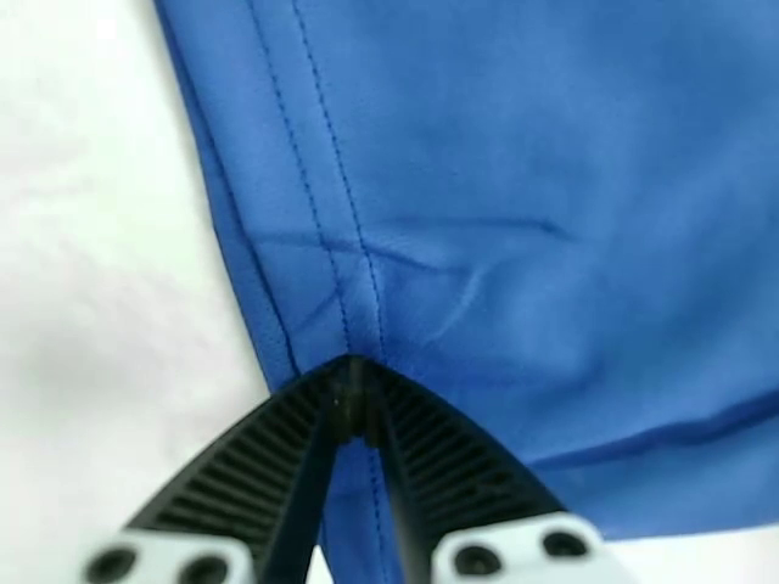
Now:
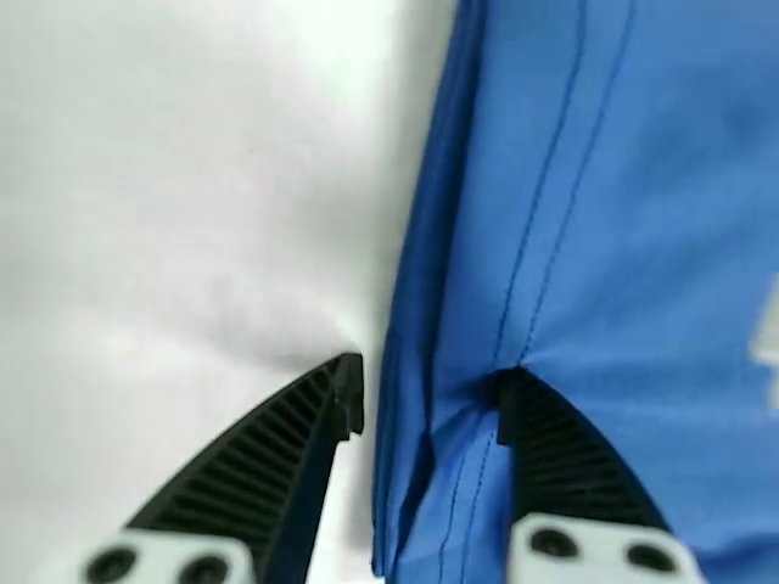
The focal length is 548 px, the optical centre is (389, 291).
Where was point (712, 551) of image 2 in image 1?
[714, 432]
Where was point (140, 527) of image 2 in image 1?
on the gripper
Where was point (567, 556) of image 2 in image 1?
on the gripper
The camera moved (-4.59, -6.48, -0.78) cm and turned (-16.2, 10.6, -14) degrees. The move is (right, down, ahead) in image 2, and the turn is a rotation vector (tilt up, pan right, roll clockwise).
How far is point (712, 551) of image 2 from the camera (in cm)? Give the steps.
In image 1: (714, 432)
Lens distortion: small
Corrected for the turn = (714, 432) rotated by (16.2, -10.6, 14) degrees = (559, 324)
Disparity in y = 324 - 551 = -227 px
Pixels from centre = 324 - 291 = 33 px
Depth = (focal length * move down - pixels from centre * move ahead) / disparity = (548 * (-6.48) - 33 * (-0.78)) / (-227) = (-3551.04 - (-25.74)) / (-227) = -3525.3 / (-227) = 15.5 cm
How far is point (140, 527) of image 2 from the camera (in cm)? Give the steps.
In image 1: it moves with the camera, so can't triangulate
Depth by eye ≈ 8.0 cm
